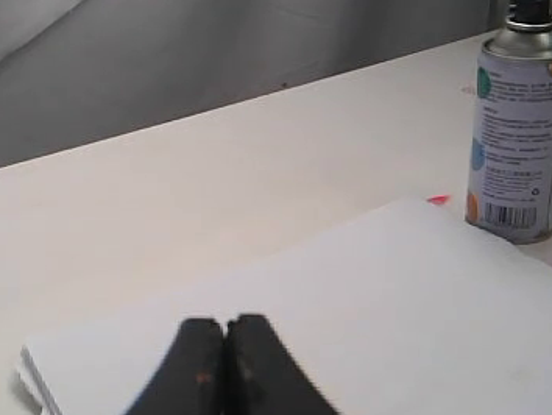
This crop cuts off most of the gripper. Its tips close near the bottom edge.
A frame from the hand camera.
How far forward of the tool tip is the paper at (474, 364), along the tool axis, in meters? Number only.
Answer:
0.255
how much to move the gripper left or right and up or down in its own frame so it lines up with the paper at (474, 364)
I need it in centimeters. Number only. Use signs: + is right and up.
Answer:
13.6, -15.6
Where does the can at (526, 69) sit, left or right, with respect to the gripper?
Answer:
right
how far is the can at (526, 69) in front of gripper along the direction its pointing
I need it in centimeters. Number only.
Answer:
37.7
